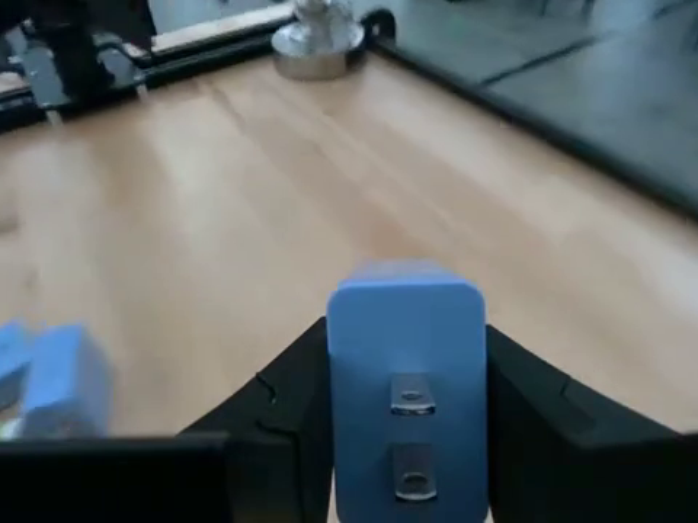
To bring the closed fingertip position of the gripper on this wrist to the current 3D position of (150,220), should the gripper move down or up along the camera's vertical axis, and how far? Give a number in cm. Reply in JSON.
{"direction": "up", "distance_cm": 5.6}

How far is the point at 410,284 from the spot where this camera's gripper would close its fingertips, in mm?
30

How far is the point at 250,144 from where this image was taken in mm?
520

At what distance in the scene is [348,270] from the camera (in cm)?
37.9

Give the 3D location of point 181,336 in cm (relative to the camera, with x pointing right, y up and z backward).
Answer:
(-12.1, -5.4, -34.3)

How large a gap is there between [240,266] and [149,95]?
1.184 ft

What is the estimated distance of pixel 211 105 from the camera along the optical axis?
0.590 meters

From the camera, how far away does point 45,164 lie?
51.1 cm

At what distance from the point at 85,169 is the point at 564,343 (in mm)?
490

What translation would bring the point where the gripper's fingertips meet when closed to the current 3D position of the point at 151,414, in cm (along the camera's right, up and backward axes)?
(-13.7, -7.9, -19.2)

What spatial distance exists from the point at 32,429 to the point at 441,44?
2965 millimetres

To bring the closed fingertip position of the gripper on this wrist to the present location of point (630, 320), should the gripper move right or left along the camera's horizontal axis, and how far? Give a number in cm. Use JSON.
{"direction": "right", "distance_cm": 18.7}

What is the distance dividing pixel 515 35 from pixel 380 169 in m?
2.863

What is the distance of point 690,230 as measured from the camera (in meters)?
0.390

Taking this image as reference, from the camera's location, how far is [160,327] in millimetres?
349

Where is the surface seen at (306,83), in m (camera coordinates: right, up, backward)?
(-0.056, 0.233, -0.617)

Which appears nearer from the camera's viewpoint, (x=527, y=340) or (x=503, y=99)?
(x=527, y=340)

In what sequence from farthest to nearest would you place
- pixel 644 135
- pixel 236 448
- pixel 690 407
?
pixel 644 135, pixel 690 407, pixel 236 448

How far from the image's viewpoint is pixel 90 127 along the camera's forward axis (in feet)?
1.854

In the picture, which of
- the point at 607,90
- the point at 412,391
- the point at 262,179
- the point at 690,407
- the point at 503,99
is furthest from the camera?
the point at 607,90

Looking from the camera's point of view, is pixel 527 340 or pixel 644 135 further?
pixel 644 135

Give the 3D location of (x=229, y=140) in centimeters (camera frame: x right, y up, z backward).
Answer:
(-13.4, 13.6, -52.9)

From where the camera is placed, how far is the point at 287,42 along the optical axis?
2.054ft

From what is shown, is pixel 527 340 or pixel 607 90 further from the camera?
pixel 607 90

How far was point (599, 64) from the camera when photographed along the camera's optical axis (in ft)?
8.199

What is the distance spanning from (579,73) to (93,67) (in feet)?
8.281

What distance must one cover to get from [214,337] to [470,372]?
286 millimetres
